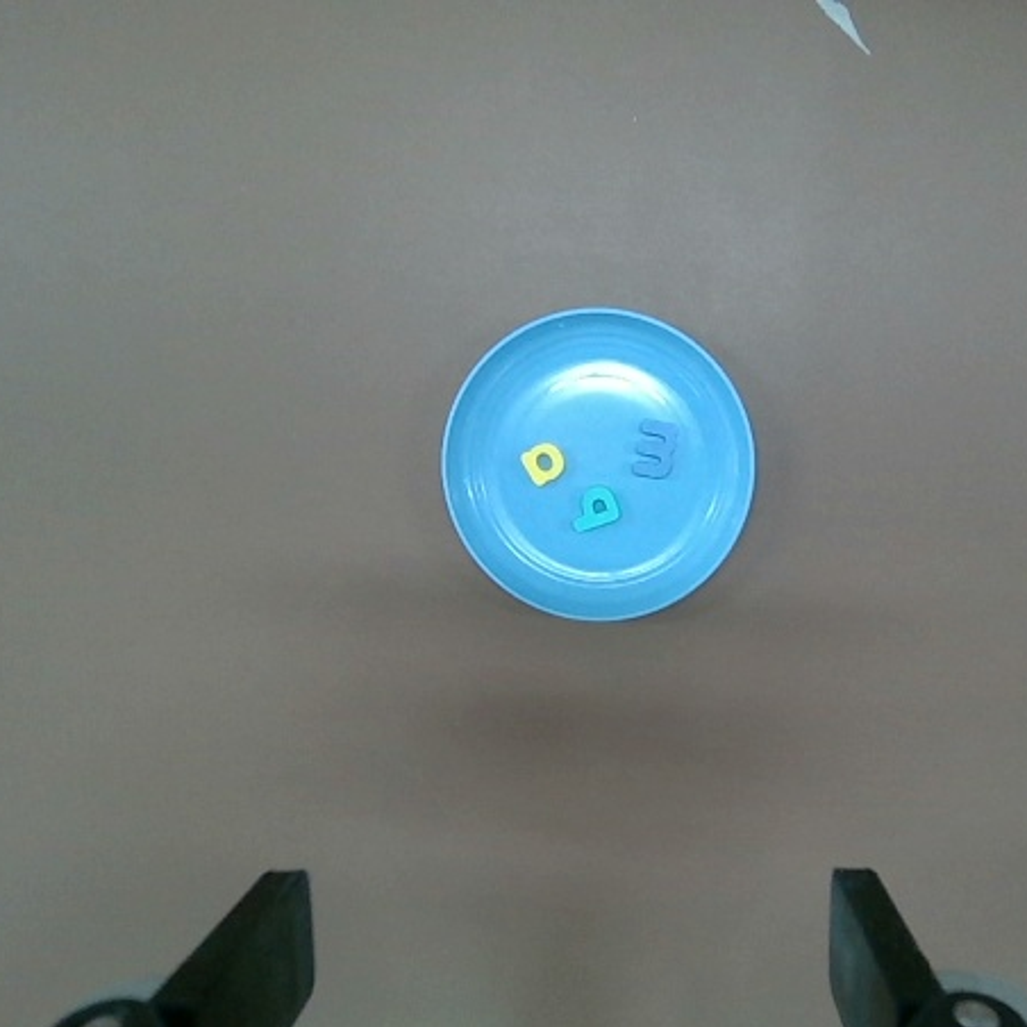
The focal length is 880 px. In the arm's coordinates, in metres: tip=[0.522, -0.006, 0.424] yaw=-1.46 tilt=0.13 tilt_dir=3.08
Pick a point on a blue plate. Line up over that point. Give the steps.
Blue plate: pixel (600, 441)
Going straight down, the gripper lands at: (627, 513)
Offset right in the image: about -0.016 m
Offset up in the image: about 0.047 m
Image right, in the arm's axes = (cos(yaw), sin(yaw)) = (cos(-1.46), sin(-1.46)) = (0.111, -0.994)
Image up, in the arm's axes = (-sin(yaw), cos(yaw)) = (0.994, 0.111)
Move = offset right * image right + offset up * image up = -0.016 * (0.111, -0.994) + 0.047 * (0.994, 0.111) = (0.045, 0.021) m
New position = tip + move = (0.522, -0.006) + (0.045, 0.021) = (0.567, 0.015) m
Distance to move = sqrt(0.045^2 + 0.021^2) = 0.050 m
Lined up to begin with (within 0.02 m)? 0.050 >= 0.02, so no
